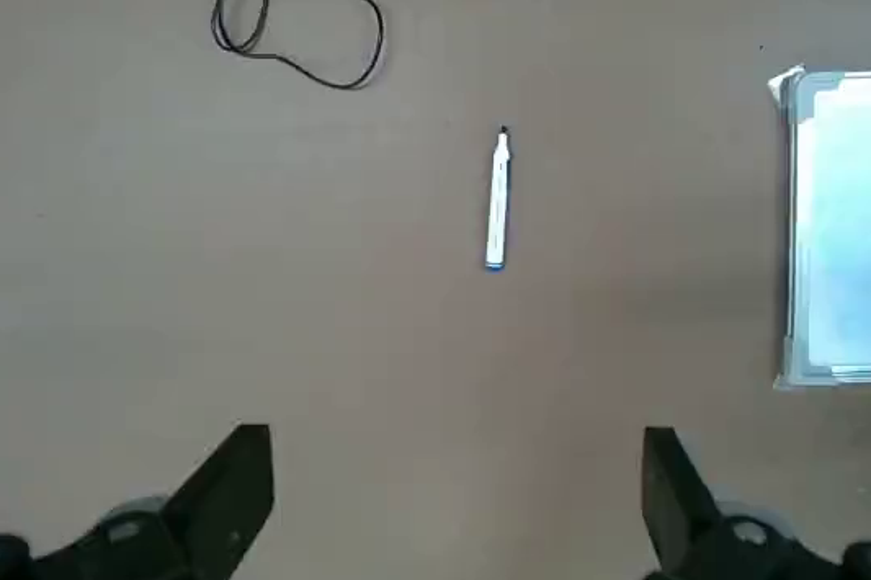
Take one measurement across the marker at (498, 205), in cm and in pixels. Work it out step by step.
Actual span ≈ 13.7 cm
Opposite edges: (493, 271), (505, 128)
Apparent span = √((505 − 493)² + (271 − 128)²) = 144 px
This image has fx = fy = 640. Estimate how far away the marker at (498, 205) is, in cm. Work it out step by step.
Distance = focal length × actual span ÷ apparent span = 640 × 13.7 ÷ 144 = 60.9 cm
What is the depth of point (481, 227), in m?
0.615
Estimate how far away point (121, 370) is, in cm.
64.7
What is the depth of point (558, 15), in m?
0.589
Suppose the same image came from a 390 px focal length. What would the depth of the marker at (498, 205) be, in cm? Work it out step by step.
Distance = focal length × actual span ÷ apparent span = 390 × 13.7 ÷ 144 = 37.1 cm
